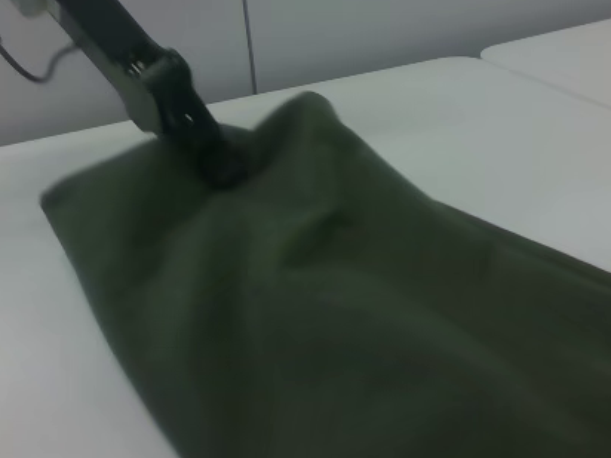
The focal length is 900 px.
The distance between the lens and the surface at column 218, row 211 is 532 mm.
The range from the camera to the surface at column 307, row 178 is 541 mm.
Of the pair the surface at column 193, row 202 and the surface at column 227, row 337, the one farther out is the surface at column 193, row 202.
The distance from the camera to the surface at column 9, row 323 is 464 mm.
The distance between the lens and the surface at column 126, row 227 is 521 mm.
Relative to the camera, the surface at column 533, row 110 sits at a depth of 677 mm.
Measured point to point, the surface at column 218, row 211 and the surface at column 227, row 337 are 130 mm apart.
